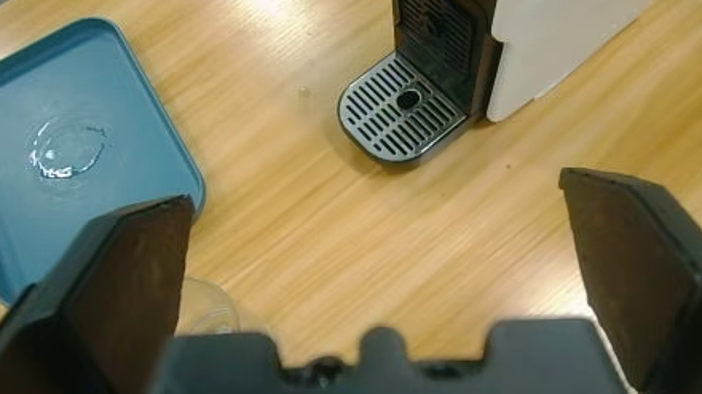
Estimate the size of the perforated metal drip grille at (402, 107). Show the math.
Real size: about 7.2 cm
Opposite edges: (364, 146), (428, 82)
Size in the image = sqrt((428 - 364)^2 + (146 - 82)^2) = 91 px
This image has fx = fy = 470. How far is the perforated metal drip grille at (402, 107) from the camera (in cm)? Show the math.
Depth = focal length * real size / size in the image = 470 * 7.2 / 91 = 37.2 cm
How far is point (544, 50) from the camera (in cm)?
31.9
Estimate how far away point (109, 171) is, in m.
0.383
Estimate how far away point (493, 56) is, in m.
0.300
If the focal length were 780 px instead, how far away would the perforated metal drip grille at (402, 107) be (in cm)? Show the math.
Depth = focal length * real size / size in the image = 780 * 7.2 / 91 = 61.7 cm
